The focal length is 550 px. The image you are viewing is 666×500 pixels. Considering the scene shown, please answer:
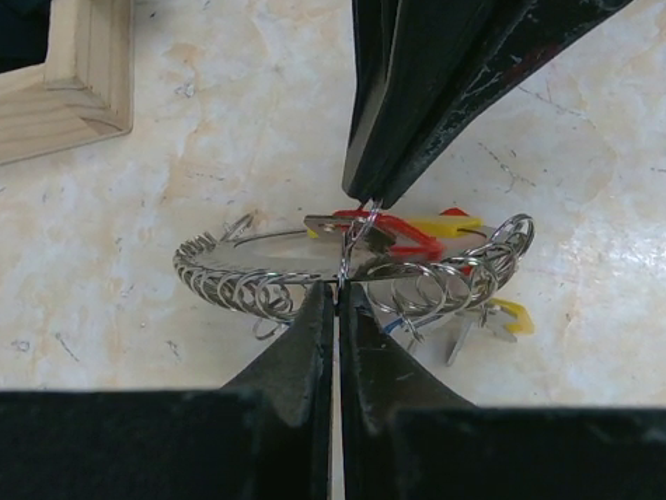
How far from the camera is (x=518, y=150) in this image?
0.245 metres

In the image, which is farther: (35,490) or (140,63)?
(140,63)

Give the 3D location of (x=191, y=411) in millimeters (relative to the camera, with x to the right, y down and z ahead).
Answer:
(-9, 10, 34)

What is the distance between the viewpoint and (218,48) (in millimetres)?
299

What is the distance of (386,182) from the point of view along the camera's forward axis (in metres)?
0.135

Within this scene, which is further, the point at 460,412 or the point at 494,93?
the point at 494,93

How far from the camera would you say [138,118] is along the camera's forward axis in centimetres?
29.5

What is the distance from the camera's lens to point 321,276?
14.9 centimetres

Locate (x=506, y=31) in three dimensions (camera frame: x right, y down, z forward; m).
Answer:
(0.030, -0.038, 0.092)

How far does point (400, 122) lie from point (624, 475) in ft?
0.310

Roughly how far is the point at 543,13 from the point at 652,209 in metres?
0.171

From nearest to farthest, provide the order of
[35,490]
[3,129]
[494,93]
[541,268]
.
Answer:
[35,490] → [494,93] → [541,268] → [3,129]

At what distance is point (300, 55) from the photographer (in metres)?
0.286

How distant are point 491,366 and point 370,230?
0.101m

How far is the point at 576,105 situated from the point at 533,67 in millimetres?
165

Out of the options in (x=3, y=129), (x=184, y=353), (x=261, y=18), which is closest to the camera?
(x=184, y=353)

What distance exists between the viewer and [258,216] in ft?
0.860

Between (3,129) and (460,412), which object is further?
(3,129)

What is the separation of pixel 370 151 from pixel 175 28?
234 millimetres

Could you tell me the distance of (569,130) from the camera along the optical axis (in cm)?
24.3

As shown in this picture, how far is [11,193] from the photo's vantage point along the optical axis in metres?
0.298

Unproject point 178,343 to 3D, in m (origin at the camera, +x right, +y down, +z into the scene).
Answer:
(-0.070, 0.043, 0.251)

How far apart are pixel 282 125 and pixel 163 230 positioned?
0.079 m
